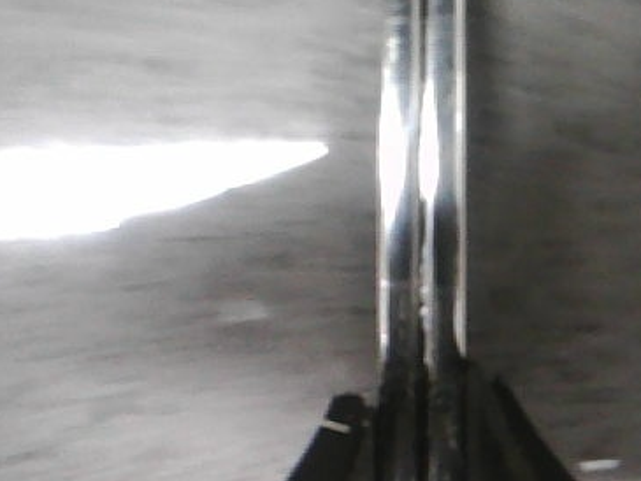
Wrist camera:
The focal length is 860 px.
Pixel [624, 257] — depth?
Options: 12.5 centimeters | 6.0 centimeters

12.5 centimeters

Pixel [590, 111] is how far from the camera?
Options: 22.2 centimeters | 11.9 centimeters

11.9 centimeters

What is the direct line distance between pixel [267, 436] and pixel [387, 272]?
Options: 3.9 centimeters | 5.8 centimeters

3.9 centimeters

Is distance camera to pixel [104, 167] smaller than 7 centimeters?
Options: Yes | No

No

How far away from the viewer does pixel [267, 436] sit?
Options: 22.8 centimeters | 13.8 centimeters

13.8 centimeters

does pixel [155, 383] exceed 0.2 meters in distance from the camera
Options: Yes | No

No

